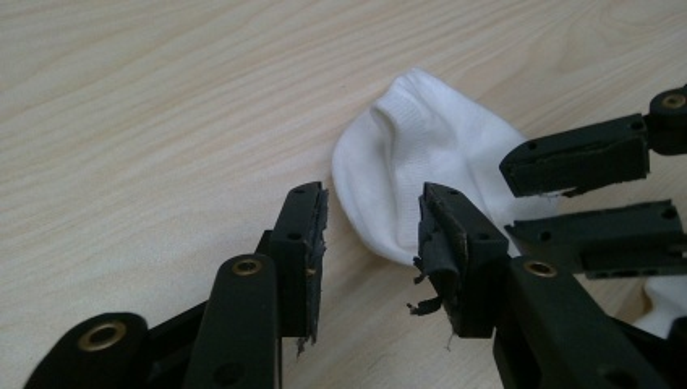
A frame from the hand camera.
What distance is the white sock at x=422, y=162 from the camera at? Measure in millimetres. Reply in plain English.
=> It's roughly 145 mm from the lens.
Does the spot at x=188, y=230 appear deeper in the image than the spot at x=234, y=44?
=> No
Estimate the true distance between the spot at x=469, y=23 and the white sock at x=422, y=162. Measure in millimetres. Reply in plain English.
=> I get 135 mm.
